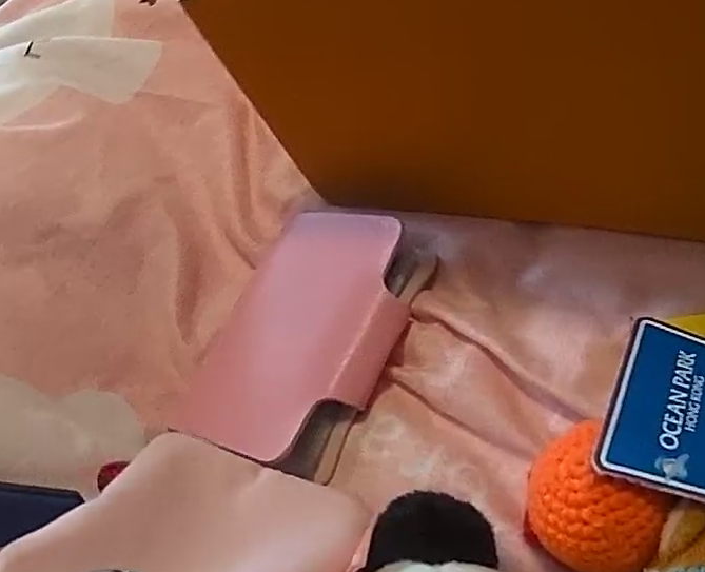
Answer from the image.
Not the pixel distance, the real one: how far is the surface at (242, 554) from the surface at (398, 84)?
The distance separating the surface at (242, 554) and the surface at (398, 84) is roughly 15.1 cm.

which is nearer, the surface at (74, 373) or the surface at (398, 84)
In the depth comparison of the surface at (74, 373) and the surface at (398, 84), the closer one is the surface at (398, 84).

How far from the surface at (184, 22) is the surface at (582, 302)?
The surface at (184, 22) lies at a distance from the surface at (582, 302) of about 27.9 cm.

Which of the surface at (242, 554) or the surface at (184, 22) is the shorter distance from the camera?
Measured from the camera, the closer of the surface at (242, 554) and the surface at (184, 22) is the surface at (242, 554).

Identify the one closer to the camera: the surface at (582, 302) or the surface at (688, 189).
Comparing how far the surface at (582, 302) and the surface at (688, 189) are from the camera, the nearer is the surface at (688, 189).

